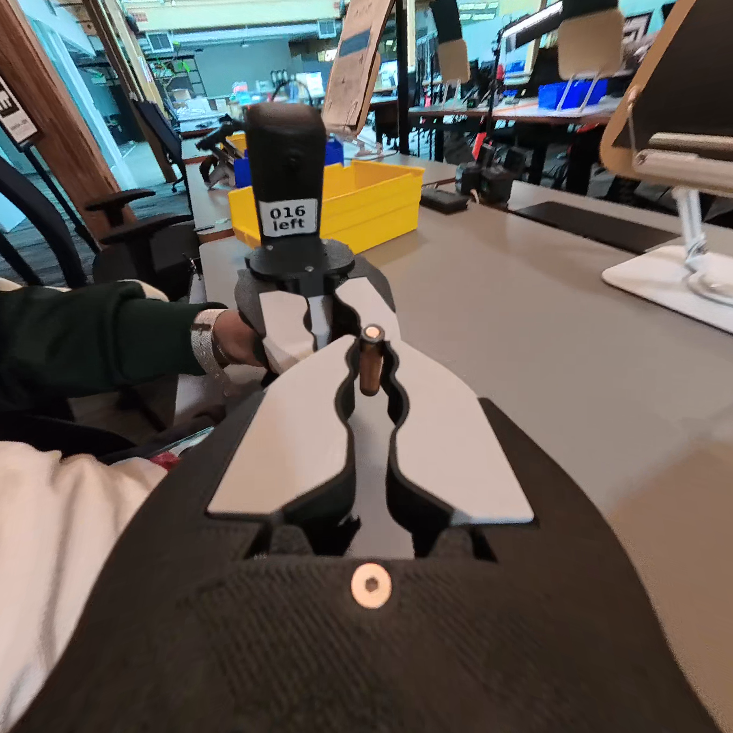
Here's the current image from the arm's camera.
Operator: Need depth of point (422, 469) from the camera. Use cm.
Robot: about 7.4 cm
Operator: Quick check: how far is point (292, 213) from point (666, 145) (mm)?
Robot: about 374 mm
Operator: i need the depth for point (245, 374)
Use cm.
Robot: about 36.1 cm
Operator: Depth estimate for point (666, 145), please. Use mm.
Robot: about 311 mm
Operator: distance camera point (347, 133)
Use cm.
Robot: about 110.7 cm
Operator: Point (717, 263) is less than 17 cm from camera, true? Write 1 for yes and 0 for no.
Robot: 0
